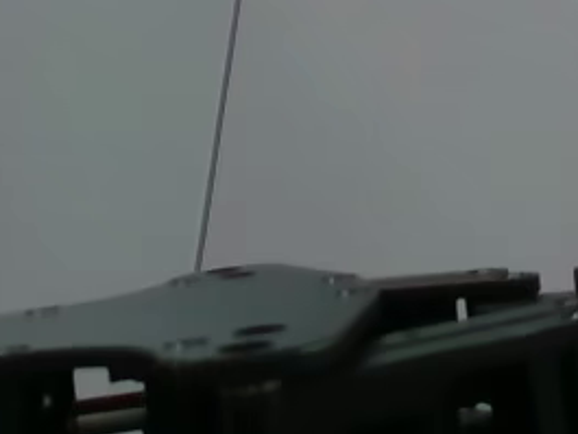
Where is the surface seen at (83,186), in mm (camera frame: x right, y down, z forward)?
(-109, -16, 704)

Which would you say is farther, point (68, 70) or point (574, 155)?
point (68, 70)

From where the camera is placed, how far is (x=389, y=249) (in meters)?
0.601

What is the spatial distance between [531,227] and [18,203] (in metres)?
0.294

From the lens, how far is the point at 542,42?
59.7 centimetres

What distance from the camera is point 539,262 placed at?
0.564 meters

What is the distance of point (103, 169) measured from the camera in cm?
70.1

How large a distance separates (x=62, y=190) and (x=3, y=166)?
0.049 meters

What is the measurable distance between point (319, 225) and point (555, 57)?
0.134 meters

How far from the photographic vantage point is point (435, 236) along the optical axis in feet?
1.943

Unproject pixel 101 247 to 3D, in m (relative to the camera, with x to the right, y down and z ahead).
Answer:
(-0.097, 0.016, 0.684)

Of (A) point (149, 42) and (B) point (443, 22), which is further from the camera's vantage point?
(A) point (149, 42)

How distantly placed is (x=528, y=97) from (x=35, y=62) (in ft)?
0.986

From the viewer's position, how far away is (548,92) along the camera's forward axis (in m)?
0.587

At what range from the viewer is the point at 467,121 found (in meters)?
0.602

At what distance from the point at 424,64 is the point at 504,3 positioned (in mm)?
47

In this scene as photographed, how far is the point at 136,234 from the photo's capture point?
0.676 meters

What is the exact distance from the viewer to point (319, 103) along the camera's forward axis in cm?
64.5

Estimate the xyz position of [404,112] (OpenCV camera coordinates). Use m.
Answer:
(0.055, -0.049, 0.619)

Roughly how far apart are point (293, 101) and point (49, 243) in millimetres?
155
